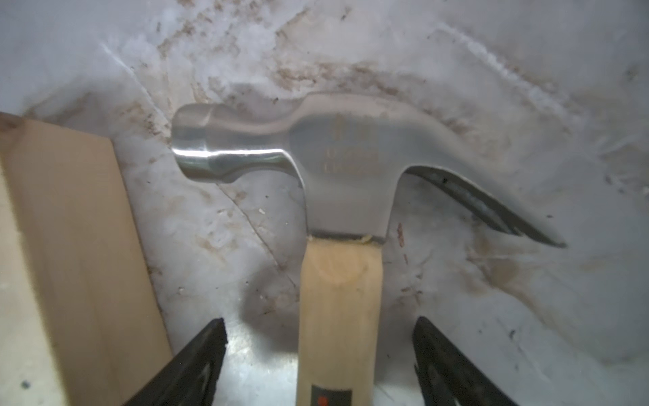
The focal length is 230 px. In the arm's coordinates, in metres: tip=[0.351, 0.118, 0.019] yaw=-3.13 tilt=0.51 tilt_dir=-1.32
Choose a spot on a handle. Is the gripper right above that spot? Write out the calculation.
Handle: at (343, 340)
Going straight down, the gripper lands at: (321, 331)
Offset right in the picture ~ 0.010 m
Offset up in the picture ~ 0.009 m (measured in the arm's xy plane; from this camera angle, the point appears below the landing spot)
Picture right, in the arm's axes = (cos(yaw), sin(yaw)) = (cos(-3.13), sin(-3.13)) = (-1.000, -0.012)
Picture up, in the arm's axes = (-sin(yaw), cos(yaw)) = (0.012, -1.000)
Move = offset right * picture right + offset up * picture up = 0.010 * (-1.000, -0.012) + 0.009 * (0.012, -1.000) = (-0.010, -0.009) m
New position = tip + move = (0.351, 0.118) + (-0.010, -0.009) = (0.341, 0.109) m
Distance to move = sqrt((-0.010)**2 + (-0.009)**2) = 0.013 m
Lined up (within 0.02 m)? 0.013 < 0.02, so yes
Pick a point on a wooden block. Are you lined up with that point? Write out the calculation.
Wooden block: at (79, 312)
Going straight down, the gripper lands at: (321, 331)
Offset right in the picture ~ -0.080 m
Offset up in the picture ~ 0.014 m
Picture right, in the arm's axes = (cos(yaw), sin(yaw)) = (cos(-3.13), sin(-3.13)) = (-1.000, -0.012)
Picture up, in the arm's axes = (-sin(yaw), cos(yaw)) = (0.012, -1.000)
Move = offset right * picture right + offset up * picture up = -0.080 * (-1.000, -0.012) + 0.014 * (0.012, -1.000) = (0.080, -0.013) m
New position = tip + move = (0.351, 0.118) + (0.080, -0.013) = (0.431, 0.105) m
Distance to move = sqrt(0.080**2 + (-0.013)**2) = 0.081 m
Lined up (within 0.02 m)? 0.081 >= 0.02, so no
